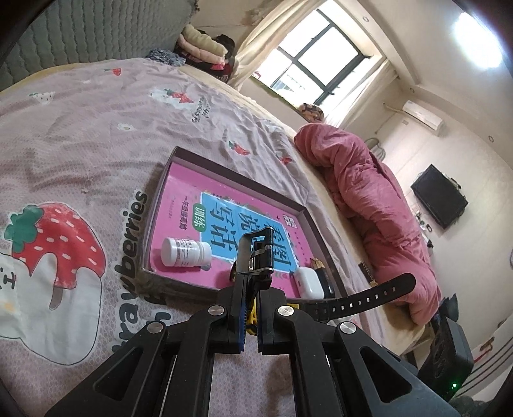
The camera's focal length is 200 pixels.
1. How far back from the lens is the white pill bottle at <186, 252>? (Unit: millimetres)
about 174 millimetres
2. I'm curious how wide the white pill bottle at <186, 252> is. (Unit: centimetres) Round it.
about 3 centimetres
